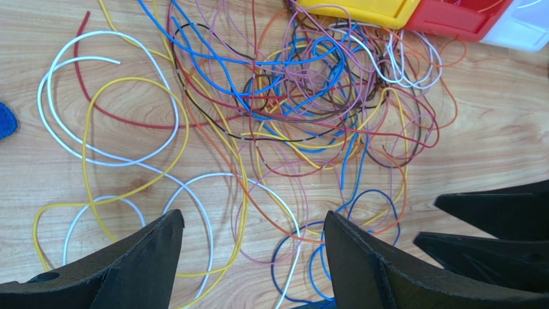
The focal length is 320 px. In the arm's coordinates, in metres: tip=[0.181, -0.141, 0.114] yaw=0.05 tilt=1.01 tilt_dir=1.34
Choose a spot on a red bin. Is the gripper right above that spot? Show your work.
Red bin: pixel (462, 21)
Going straight down, the gripper lands at: (197, 212)
Gap right in the image: about 0.261 m
Gap up in the image: about 0.198 m
Image right, in the arm's axes = (cos(yaw), sin(yaw)) = (cos(0.05), sin(0.05)) = (0.999, 0.050)
Image up, in the arm's axes = (-sin(yaw), cos(yaw)) = (-0.050, 0.999)
Move = gap right * image right + gap up * image up = 0.261 * (0.999, 0.050) + 0.198 * (-0.050, 0.999) = (0.251, 0.211) m
New position = tip + move = (0.181, -0.141) + (0.251, 0.211) = (0.432, 0.070) m
Distance to move = sqrt(0.251^2 + 0.211^2) = 0.328 m
Lined up (within 0.02 m)? 0.328 >= 0.02, so no
